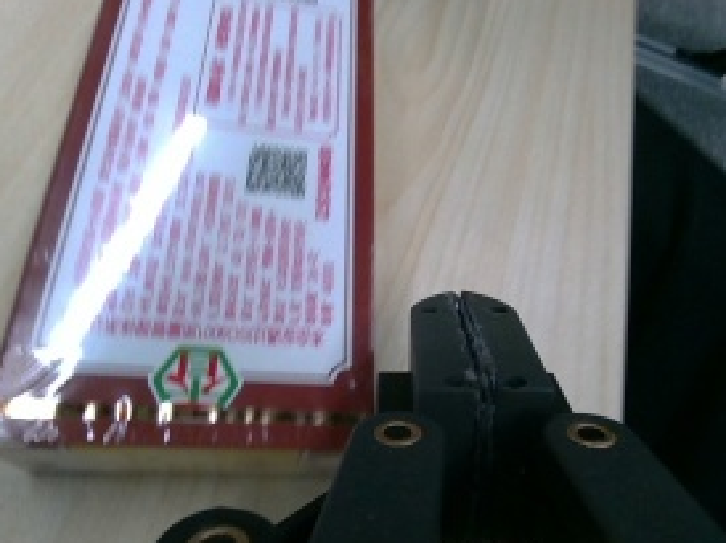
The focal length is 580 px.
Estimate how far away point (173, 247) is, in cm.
10.0
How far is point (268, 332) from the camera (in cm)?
9.7
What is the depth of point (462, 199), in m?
0.152
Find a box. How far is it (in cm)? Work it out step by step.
Position in the image: (205, 213)
Edges: (35, 230), (372, 230)
Span in pixels = 372 - 35 = 337 px
Physical span ≈ 5.7 cm
Distance from the camera = focal length × physical span / span in pixels = 580 × 5.7 / 337 = 9.8 cm
